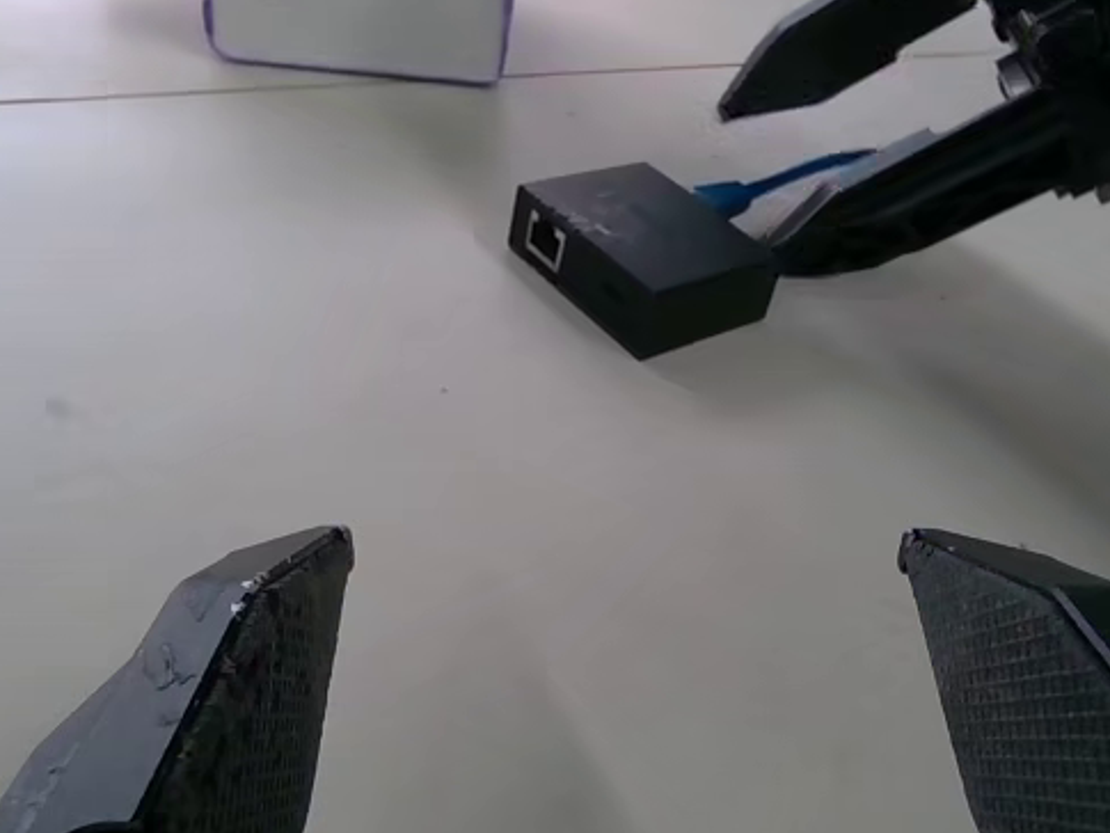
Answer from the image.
> Does the box at (644, 262) fit in 0.094 m of space side to side? (yes/no)
yes
> Depth estimate for the box at (644, 262), please.
0.211 m
